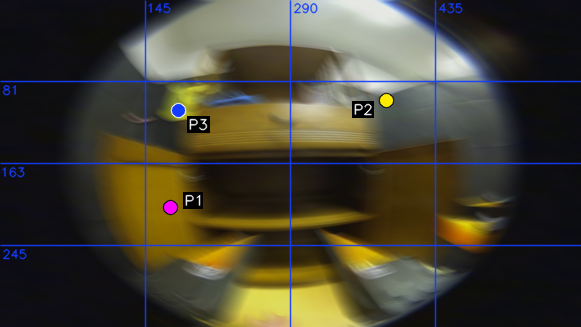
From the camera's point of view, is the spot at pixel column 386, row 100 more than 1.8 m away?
No
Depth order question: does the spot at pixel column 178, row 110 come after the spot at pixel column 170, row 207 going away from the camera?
Yes
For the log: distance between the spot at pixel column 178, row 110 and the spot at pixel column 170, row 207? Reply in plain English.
About 0.86 m, straight-line.
